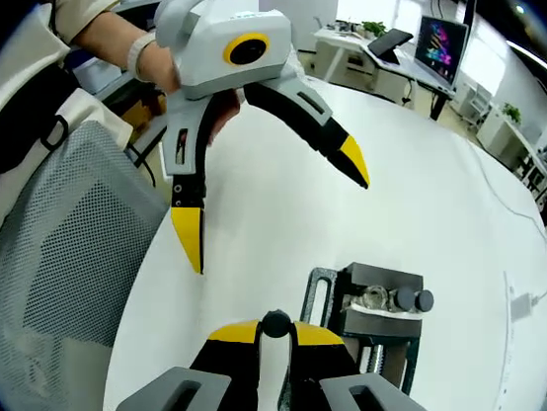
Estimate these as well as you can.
Work out how far pixel (x=207, y=58) is from the camera's viewpoint. Reply in plain English.
The camera is 94 mm from pixel (x=207, y=58).
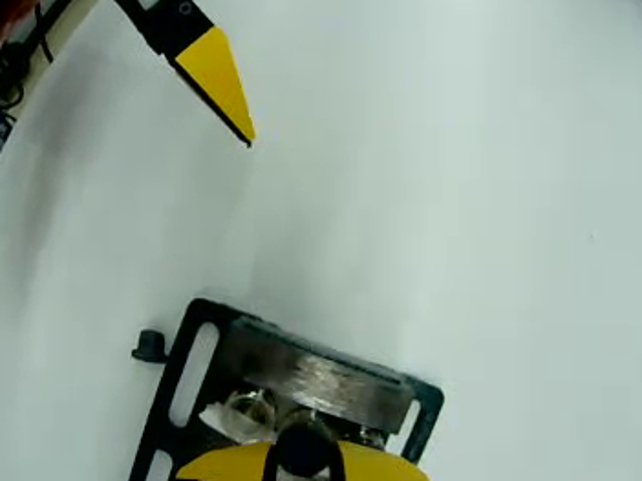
Work out how far the vise at pixel (x=172, y=381) is from the camera's viewpoint. Reply in plain English.
The camera is 173 mm from the vise at pixel (x=172, y=381).
